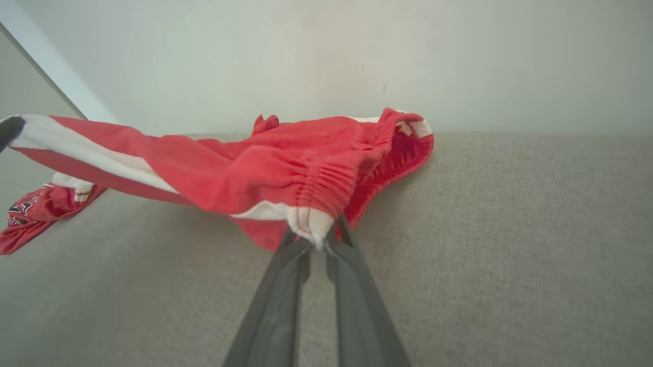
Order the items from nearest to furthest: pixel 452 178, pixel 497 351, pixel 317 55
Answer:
pixel 497 351
pixel 452 178
pixel 317 55

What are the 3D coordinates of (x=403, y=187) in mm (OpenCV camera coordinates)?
(65, -14, 218)

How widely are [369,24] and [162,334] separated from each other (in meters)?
0.44

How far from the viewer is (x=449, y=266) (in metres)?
0.15

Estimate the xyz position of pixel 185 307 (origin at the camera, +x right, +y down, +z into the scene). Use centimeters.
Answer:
(-10.9, 8.0, 18.8)

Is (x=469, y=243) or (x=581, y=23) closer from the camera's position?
(x=469, y=243)

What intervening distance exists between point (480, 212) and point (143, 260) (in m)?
0.30

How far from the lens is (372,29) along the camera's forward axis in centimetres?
36.5

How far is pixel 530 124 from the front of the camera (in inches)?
13.76

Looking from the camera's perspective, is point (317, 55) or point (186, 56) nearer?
point (317, 55)

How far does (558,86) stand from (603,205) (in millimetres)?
238

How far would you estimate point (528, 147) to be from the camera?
0.22 meters

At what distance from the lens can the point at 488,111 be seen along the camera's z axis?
366mm

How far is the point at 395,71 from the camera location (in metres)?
0.39

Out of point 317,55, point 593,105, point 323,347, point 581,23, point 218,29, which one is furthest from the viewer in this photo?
point 218,29

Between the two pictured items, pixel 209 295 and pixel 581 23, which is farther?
pixel 581 23

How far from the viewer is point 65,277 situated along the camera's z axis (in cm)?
26.6

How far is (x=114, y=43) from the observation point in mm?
646

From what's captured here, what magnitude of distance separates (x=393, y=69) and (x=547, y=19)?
0.623 feet

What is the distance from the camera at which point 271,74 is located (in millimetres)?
496

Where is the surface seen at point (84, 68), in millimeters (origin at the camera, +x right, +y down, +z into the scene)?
(-811, -448, 788)

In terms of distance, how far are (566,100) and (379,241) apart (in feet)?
1.12

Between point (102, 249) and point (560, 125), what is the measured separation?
0.60m
